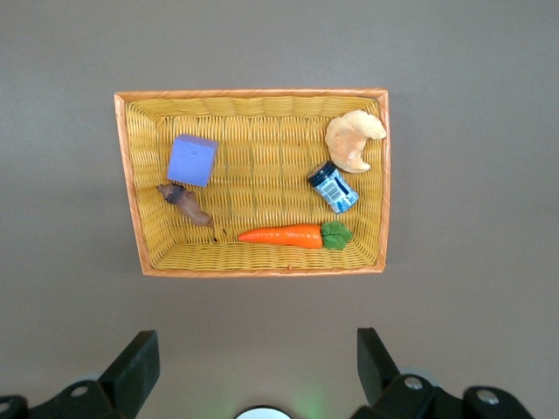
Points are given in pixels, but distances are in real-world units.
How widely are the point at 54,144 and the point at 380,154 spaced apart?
0.523 metres

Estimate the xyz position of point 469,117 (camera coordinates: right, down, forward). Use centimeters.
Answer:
(30.8, -15.3, 54.9)

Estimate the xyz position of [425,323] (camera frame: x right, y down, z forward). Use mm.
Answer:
(272, 212, 632)

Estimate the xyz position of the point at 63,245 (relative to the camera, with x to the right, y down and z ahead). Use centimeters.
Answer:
(-38.2, 6.1, 58.7)

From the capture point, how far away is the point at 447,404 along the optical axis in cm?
10.0

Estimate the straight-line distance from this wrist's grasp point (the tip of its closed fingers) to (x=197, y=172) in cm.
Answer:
37.1

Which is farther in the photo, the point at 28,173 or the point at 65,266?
the point at 65,266

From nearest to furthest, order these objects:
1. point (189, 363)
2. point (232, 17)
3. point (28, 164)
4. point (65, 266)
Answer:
point (232, 17)
point (28, 164)
point (65, 266)
point (189, 363)

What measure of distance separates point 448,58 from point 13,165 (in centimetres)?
72.7

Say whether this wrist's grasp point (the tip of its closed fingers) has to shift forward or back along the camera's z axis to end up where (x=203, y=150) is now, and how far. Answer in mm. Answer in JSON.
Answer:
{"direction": "forward", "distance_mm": 326}

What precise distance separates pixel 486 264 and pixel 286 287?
0.363 m

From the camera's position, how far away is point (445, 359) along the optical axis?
2.133ft

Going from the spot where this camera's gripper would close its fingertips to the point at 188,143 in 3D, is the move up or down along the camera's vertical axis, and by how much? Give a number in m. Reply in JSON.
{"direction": "up", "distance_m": 0.157}

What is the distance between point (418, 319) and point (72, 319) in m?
0.643

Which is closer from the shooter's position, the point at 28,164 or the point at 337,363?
the point at 28,164

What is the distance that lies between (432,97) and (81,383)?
0.583 m

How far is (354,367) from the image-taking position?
651mm

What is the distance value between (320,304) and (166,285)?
11.11 inches

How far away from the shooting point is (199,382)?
65.3 centimetres

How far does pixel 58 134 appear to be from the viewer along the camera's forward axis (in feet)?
1.791

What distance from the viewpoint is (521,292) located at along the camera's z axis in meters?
0.620

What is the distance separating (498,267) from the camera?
1.997 feet

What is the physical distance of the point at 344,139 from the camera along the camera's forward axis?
504mm

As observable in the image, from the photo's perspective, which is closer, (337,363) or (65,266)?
(65,266)

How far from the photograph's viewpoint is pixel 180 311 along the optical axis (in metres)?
0.618

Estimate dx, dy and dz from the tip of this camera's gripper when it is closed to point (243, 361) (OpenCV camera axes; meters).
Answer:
(-0.062, 0.229, 0.480)

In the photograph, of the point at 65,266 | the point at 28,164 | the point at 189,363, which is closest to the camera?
the point at 28,164
